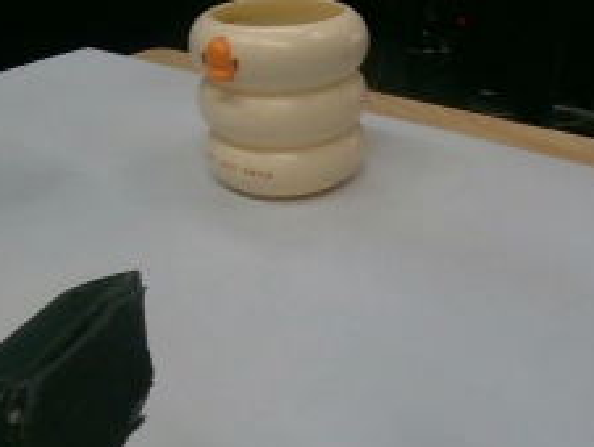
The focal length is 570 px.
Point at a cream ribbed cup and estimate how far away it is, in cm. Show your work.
Location: (279, 98)
Endpoints: (198, 97), (364, 97)
Apparent size = 364 - 198 = 166 px
True size ≈ 9.6 cm
Depth = focal length × true size / apparent size = 570 × 9.6 / 166 = 33.0 cm
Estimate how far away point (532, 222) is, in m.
0.324
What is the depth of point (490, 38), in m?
1.952
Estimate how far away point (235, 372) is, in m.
0.234
